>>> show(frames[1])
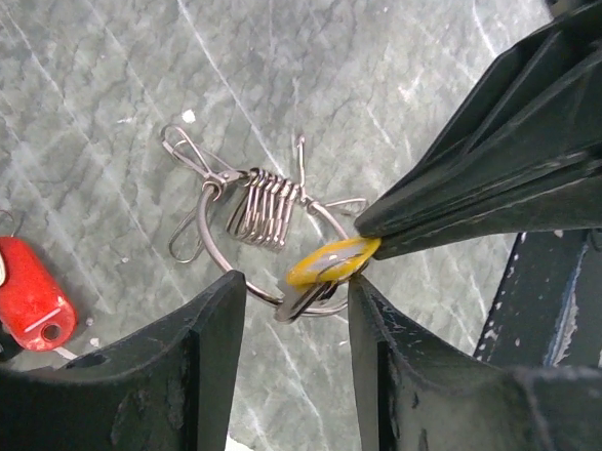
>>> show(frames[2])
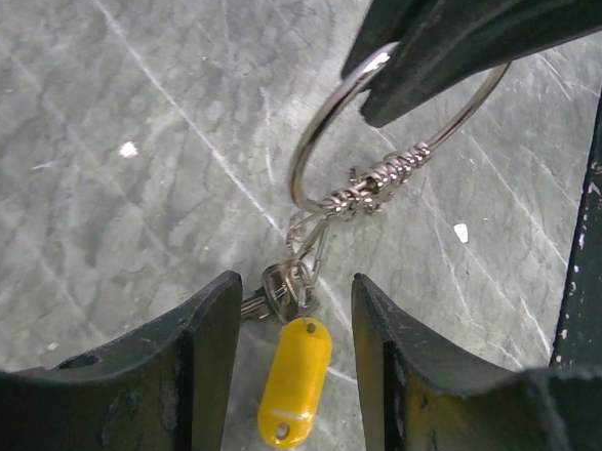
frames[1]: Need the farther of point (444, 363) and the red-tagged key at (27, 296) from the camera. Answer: red-tagged key at (27, 296)
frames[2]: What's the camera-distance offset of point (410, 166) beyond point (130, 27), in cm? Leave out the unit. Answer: 2.9
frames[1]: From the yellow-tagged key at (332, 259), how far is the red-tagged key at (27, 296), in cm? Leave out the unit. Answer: 11.9
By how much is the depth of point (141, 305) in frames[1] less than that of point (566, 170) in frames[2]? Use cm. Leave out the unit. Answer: 7.2
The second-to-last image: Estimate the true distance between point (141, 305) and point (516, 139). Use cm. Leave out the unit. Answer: 16.2
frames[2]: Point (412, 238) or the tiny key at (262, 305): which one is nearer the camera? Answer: tiny key at (262, 305)
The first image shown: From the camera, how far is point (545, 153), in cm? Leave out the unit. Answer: 9.6
